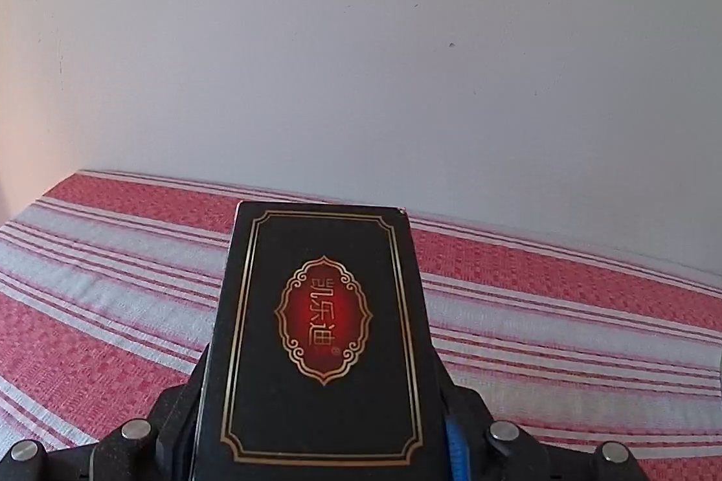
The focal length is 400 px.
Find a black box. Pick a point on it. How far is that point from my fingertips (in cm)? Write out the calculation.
Where the fingertips would meet: at (315, 352), depth ≈ 13.1 cm
Black box: at (321, 406), depth ≈ 8.3 cm
Ahead = object depth - fingertip depth = 8.3 - 13.1 = -4.8 cm
Right of the fingertips ≈ 0.1 cm
Down from the fingertips ≈ 0.0 cm
Total distance = sqrt(ahead^2 + right^2 + down^2) = sqrt((-4.8)^2 + 0.1^2 + 0.0^2) = 4.8 cm
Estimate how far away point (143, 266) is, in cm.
25.0
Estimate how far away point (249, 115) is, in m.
0.31
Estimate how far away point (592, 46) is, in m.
0.20
